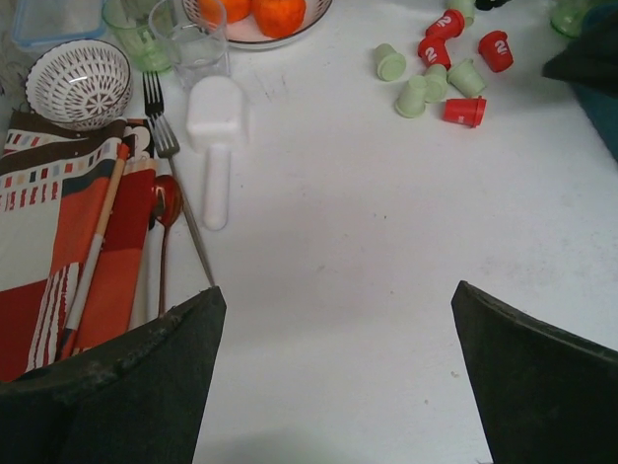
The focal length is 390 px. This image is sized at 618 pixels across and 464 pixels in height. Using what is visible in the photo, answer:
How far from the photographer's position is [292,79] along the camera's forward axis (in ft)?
1.64

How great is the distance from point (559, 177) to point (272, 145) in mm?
331

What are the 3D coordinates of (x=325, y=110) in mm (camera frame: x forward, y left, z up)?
(477, -21, 151)

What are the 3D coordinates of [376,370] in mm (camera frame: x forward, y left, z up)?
(354, -62, -127)

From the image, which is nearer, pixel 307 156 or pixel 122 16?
pixel 307 156

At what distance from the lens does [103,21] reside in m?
0.45

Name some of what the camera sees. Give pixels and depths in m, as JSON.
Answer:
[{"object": "striped cloth", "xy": [55, 240], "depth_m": 0.389}]

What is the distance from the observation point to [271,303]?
0.38 metres

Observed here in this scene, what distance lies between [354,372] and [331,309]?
6.2 centimetres

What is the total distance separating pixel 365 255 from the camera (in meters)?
0.40

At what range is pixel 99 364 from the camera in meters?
0.08

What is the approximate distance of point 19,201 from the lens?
1.354 ft

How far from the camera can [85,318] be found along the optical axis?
35.4 cm

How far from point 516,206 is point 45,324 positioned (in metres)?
0.48

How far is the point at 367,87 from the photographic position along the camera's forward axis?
491mm

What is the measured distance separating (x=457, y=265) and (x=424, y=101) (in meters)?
0.20

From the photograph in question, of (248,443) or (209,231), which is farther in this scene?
(209,231)

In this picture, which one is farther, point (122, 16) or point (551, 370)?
point (122, 16)
